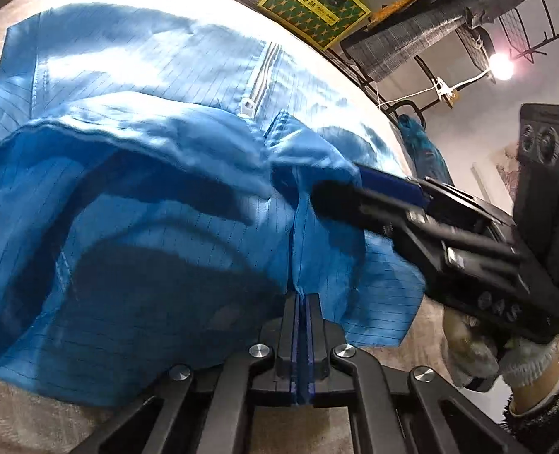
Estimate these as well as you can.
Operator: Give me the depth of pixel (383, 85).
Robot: 1380 millimeters
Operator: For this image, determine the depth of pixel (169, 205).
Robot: 85 millimeters
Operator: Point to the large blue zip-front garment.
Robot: (141, 148)
